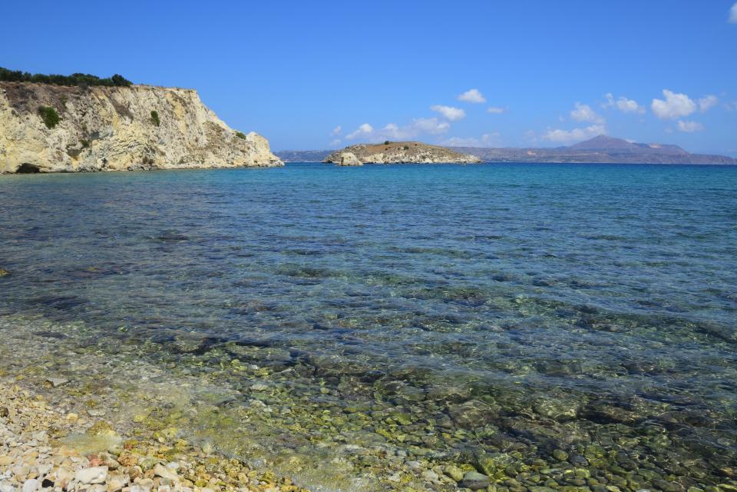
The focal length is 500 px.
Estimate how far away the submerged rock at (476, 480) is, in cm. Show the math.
Edge pixels: (463, 477), (488, 486)
Actual span ≈ 31.5 cm
Span in the image = √((488 − 463)² + (486 − 477)²) = 27 px
Depth = focal length × actual span / span in the image = 500 × 31.5 / 27 = 583.3 cm
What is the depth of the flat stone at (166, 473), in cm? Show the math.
Edge pixels: (153, 468), (178, 477)
Actual span ≈ 29.0 cm
Span in the image = √((178 − 153)² + (477 − 468)²) = 27 px
Depth = focal length × actual span / span in the image = 500 × 29.0 / 27 = 537.0 cm
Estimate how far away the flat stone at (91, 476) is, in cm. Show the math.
Edge pixels: (74, 477), (107, 475)
Actual span ≈ 33.7 cm
Span in the image = √((107 − 74)² + (477 − 475)²) = 33 px
Depth = focal length × actual span / span in the image = 500 × 33.7 / 33 = 510.6 cm
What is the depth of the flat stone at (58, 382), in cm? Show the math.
Edge pixels: (46, 381), (68, 381)
Actual span ≈ 35.4 cm
Span in the image = 68 − 46 = 22 px
Depth = focal length × actual span / span in the image = 500 × 35.4 / 22 = 804.5 cm
